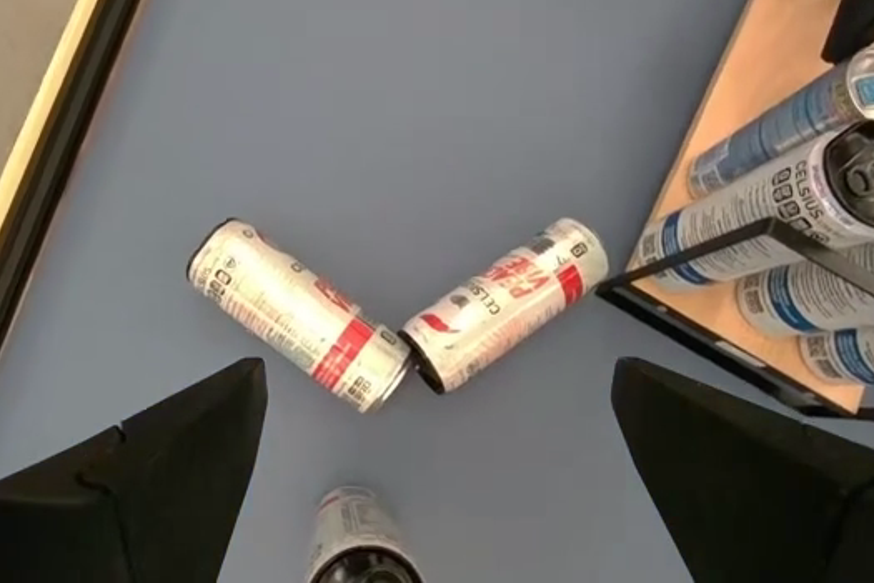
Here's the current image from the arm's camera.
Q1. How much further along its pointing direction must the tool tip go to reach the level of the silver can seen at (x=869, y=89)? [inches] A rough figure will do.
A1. The remaining forward travel before the fingers are even with the silver can seen at (x=869, y=89) is 8 inches.

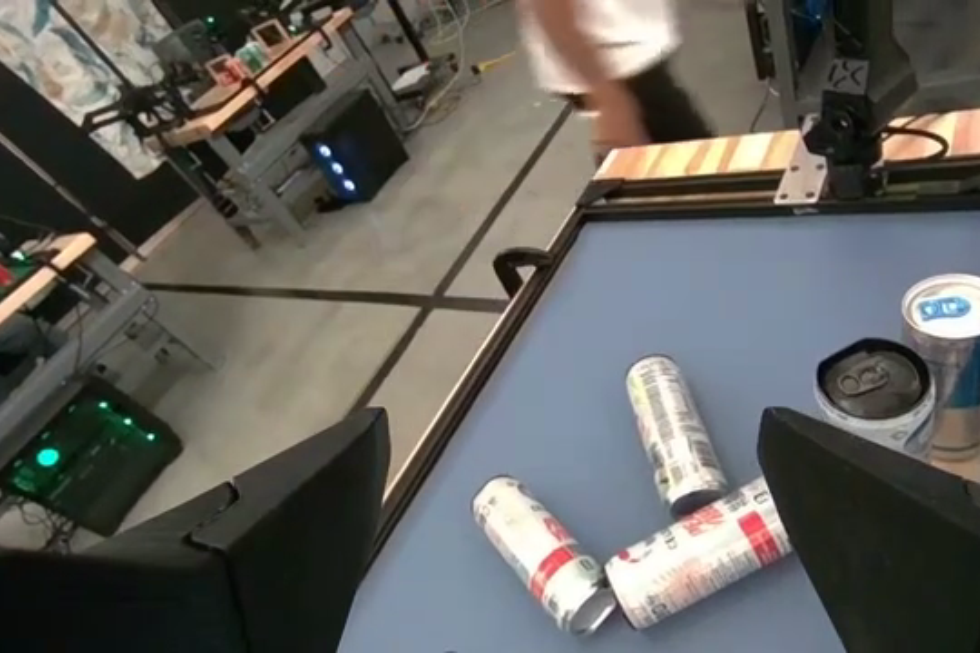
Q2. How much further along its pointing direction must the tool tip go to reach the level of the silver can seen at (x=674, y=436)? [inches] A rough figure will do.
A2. The remaining forward travel before the fingers are even with the silver can seen at (x=674, y=436) is 14 inches.

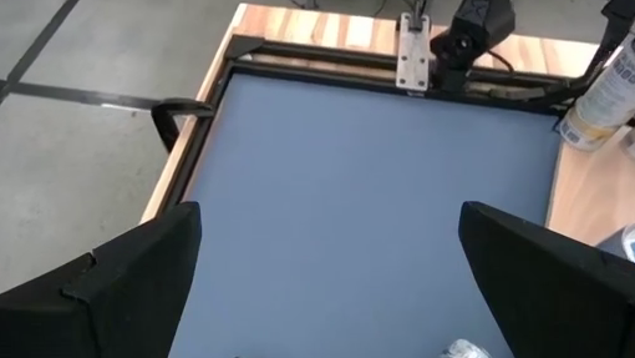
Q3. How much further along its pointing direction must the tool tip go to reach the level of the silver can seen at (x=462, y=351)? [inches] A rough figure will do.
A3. The remaining forward travel before the fingers are even with the silver can seen at (x=462, y=351) is 9 inches.

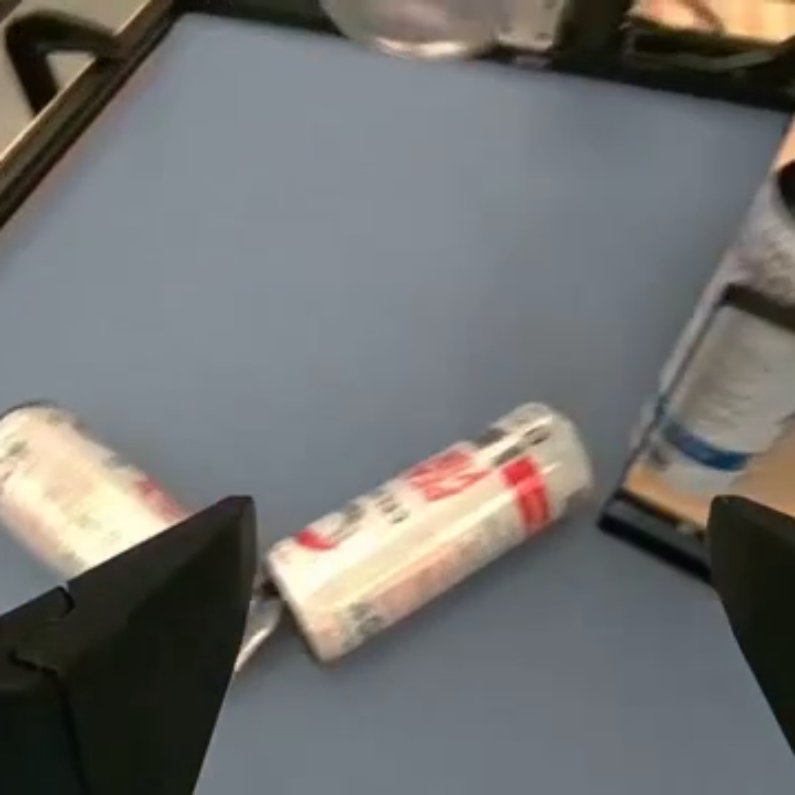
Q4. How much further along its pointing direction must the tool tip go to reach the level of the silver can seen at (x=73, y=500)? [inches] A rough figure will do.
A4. The remaining forward travel before the fingers are even with the silver can seen at (x=73, y=500) is 7 inches.

